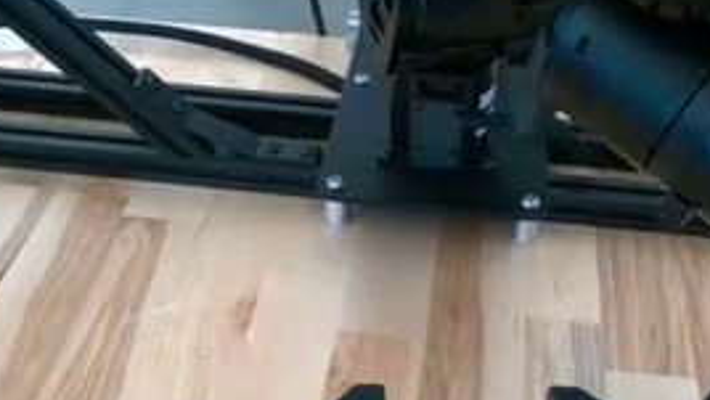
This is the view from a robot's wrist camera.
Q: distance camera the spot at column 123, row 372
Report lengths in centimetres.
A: ~40.3 cm
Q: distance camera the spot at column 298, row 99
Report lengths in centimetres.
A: ~54.4 cm
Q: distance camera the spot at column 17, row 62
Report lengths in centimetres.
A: ~59.7 cm
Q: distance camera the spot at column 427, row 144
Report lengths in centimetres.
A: ~47.4 cm
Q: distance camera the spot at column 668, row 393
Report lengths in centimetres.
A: ~39.4 cm
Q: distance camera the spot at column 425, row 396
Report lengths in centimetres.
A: ~39.2 cm
